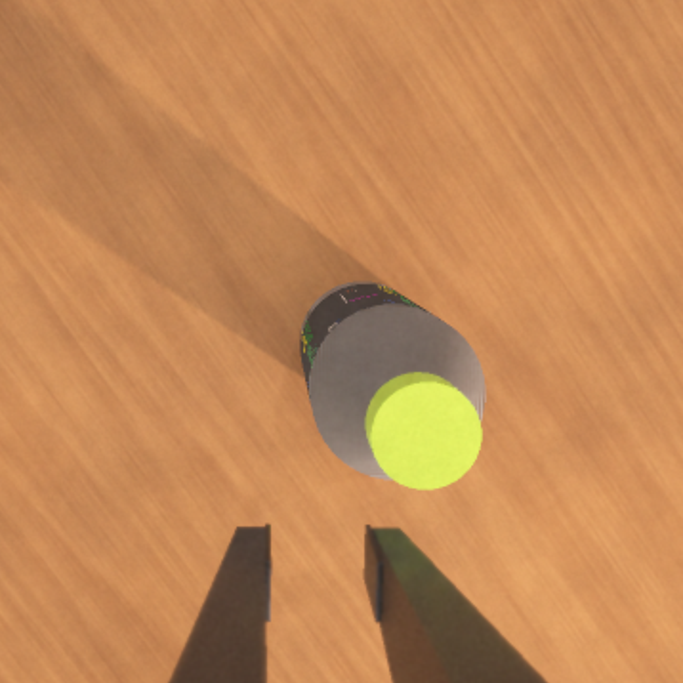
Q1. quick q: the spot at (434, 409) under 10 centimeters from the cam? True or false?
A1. false

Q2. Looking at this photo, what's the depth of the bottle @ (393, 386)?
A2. about 21.7 centimeters

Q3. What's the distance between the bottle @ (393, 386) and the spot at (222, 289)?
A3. about 15.7 centimeters

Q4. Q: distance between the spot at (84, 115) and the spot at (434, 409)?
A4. about 22.0 centimeters

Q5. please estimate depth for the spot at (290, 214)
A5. about 35.0 centimeters

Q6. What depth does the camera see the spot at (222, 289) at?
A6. about 35.3 centimeters

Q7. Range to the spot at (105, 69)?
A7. about 33.2 centimeters

